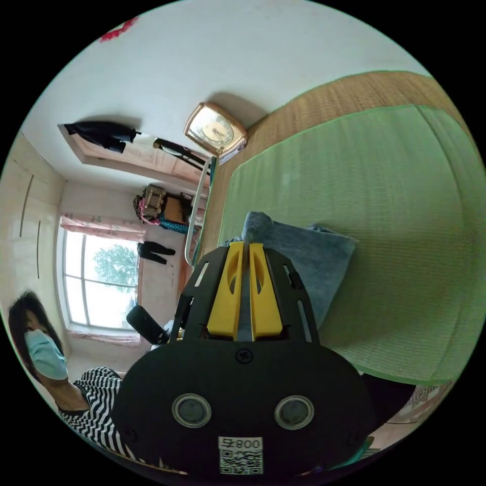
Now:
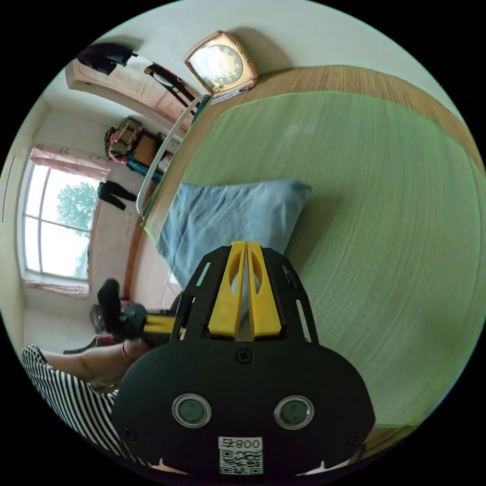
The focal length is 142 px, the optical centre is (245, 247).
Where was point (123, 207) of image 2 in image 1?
[164, 262]
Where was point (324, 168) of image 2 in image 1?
[312, 201]
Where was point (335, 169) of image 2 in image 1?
[318, 199]
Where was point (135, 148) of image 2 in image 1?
[164, 209]
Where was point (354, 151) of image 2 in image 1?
[327, 180]
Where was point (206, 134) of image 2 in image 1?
[227, 193]
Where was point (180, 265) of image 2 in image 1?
hidden
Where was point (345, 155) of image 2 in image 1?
[322, 187]
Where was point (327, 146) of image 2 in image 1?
[310, 184]
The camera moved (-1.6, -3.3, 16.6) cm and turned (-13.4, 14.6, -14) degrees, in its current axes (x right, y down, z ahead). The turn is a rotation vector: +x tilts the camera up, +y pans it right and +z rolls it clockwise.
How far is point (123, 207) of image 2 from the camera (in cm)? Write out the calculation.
Same point in image 1: (164, 262)
Lens distortion: too large to triangulate
Depth by eye: about 218.1 cm
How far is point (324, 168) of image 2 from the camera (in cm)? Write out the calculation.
Same point in image 1: (312, 201)
Lens distortion: too large to triangulate
Depth by eye: about 23.1 cm
